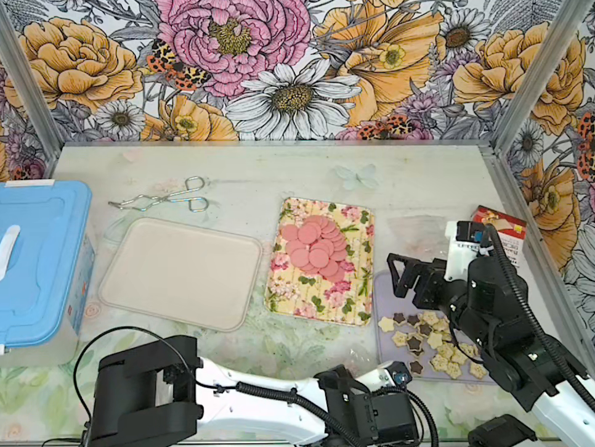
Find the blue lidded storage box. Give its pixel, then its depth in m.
(10, 281), 0.788 m
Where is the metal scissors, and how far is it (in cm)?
(193, 185), 115.6 cm
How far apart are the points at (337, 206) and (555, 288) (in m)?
0.499
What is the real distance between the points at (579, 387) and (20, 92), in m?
1.170
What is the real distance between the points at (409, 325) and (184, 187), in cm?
59.6
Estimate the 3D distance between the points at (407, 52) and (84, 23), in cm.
72.3
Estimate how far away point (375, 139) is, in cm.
128.9
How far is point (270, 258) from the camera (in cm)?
100.8
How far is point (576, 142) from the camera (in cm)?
99.7
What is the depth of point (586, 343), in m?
0.949
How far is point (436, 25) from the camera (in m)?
1.024
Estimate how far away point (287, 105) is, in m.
1.191
